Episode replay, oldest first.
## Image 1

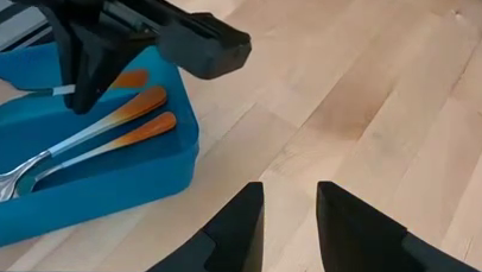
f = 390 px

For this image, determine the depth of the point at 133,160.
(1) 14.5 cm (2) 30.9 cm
(2) 30.9 cm
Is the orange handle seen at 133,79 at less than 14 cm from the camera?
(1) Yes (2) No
(2) No
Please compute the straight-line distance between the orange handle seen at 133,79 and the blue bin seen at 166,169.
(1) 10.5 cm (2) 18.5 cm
(1) 10.5 cm
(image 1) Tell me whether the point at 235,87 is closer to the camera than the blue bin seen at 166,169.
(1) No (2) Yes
(1) No
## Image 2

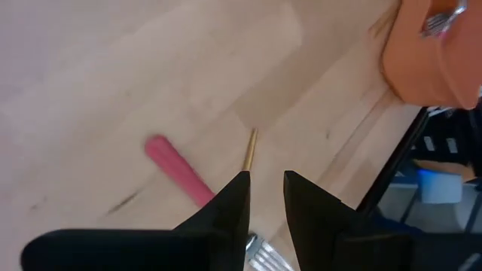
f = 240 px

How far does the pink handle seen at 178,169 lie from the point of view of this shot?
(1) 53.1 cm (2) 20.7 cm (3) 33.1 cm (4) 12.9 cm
(2) 20.7 cm
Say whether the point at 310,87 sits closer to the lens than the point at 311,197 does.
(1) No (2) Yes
(1) No
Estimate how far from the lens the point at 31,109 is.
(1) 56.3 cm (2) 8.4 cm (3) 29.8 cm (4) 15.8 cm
(4) 15.8 cm
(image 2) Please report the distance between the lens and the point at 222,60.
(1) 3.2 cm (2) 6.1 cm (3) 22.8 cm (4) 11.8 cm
(3) 22.8 cm
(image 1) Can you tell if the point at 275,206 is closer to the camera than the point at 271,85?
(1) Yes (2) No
(1) Yes
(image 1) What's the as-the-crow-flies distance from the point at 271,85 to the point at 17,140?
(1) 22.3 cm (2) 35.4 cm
(1) 22.3 cm
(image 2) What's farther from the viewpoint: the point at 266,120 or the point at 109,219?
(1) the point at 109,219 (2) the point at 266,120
(2) the point at 266,120
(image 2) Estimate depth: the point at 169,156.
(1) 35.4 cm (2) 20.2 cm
(2) 20.2 cm
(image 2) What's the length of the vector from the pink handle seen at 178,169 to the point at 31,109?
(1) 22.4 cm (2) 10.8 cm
(2) 10.8 cm
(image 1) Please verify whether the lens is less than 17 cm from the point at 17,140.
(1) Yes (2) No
(2) No
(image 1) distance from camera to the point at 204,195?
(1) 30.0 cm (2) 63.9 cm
(1) 30.0 cm
